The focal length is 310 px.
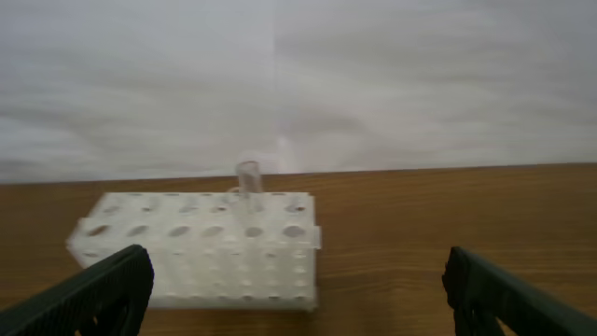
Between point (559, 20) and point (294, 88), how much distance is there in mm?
288

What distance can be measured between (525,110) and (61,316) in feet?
1.577

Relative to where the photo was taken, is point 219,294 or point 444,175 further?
point 444,175

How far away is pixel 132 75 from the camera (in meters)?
0.338

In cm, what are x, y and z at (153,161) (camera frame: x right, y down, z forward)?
(-19.3, -1.3, 40.9)

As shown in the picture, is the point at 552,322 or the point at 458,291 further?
the point at 458,291

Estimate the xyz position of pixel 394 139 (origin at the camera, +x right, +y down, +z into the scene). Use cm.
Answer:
(12.8, -4.1, 40.3)

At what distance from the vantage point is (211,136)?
39.0 centimetres

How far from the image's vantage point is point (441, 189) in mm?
399

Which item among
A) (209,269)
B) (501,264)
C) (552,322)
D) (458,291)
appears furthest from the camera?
(501,264)

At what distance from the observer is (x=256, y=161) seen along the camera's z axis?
0.417 meters

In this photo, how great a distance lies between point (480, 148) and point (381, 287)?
258 mm

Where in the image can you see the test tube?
[248, 182]

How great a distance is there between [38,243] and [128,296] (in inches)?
13.93

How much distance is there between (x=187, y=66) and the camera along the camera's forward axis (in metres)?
0.335

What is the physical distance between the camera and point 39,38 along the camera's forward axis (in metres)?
0.310

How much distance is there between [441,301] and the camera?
0.277 m

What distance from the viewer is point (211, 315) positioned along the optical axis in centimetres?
27.2

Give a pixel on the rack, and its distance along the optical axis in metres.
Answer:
(201, 247), 0.234 metres
